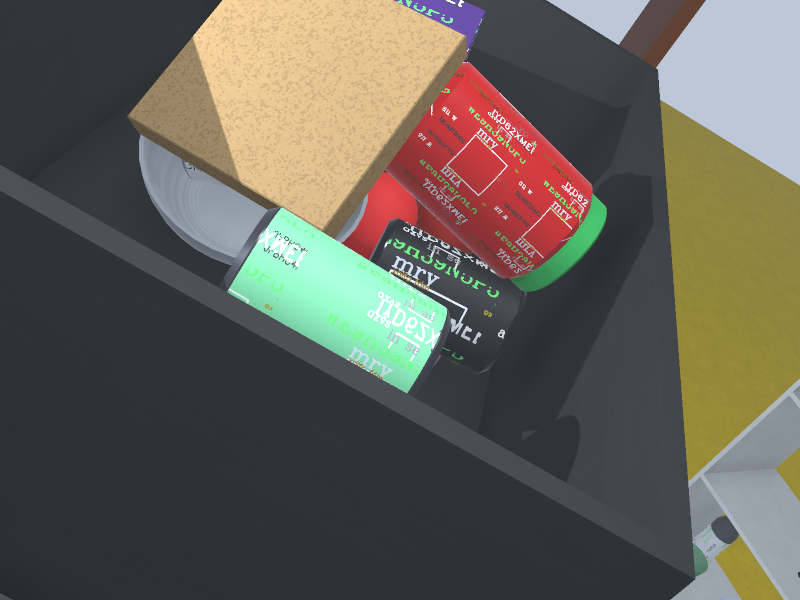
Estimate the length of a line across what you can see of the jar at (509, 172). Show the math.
Physical size ~ 8.4 cm
Edges: (454, 233), (543, 137)
Apparent size = sqrt((543 - 454)**2 + (233 - 137)**2) = 131 px
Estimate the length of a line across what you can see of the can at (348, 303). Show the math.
Physical size ~ 10.9 cm
Edges: (244, 244), (438, 355)
Apparent size = sqrt((438 - 244)**2 + (355 - 244)**2) = 224 px
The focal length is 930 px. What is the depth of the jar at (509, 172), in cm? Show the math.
Depth = focal length * physical size / apparent size = 930 * 8.4 / 131 = 59.6 cm
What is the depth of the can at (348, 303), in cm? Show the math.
Depth = focal length * physical size / apparent size = 930 * 10.9 / 224 = 45.3 cm
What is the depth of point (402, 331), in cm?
45.6
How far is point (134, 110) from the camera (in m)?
0.520
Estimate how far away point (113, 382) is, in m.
0.359
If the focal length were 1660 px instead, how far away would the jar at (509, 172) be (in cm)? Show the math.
Depth = focal length * physical size / apparent size = 1660 * 8.4 / 131 = 106.4 cm
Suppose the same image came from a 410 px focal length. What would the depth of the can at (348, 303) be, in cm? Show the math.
Depth = focal length * physical size / apparent size = 410 * 10.9 / 224 = 20.0 cm
